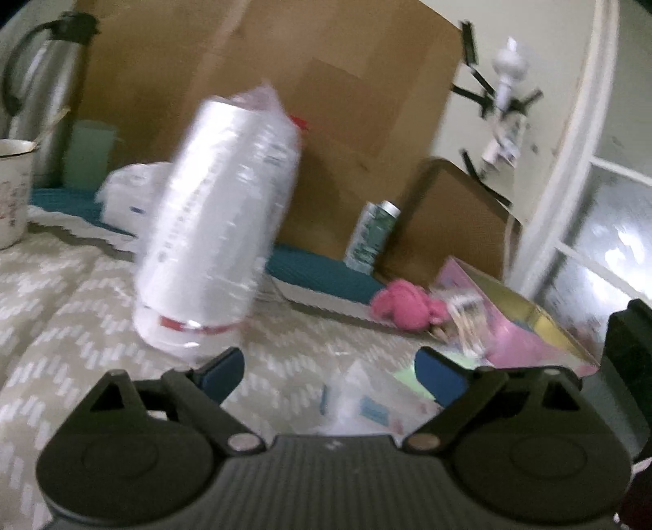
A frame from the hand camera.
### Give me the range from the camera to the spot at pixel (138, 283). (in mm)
156 millimetres.

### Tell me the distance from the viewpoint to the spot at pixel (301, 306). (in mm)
301 millimetres.

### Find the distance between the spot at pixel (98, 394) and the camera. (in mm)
66 millimetres.

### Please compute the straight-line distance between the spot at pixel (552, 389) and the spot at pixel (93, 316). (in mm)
241 millimetres.

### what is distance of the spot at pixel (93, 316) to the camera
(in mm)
153 millimetres.

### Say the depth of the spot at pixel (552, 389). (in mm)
72 millimetres.

